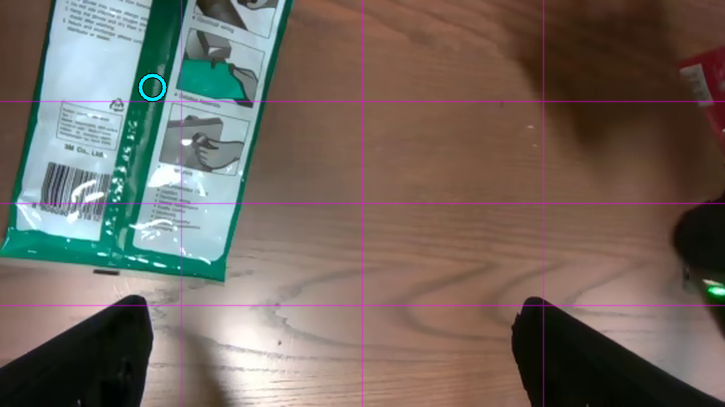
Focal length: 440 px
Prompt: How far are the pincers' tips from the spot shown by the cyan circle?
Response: 21.8 centimetres

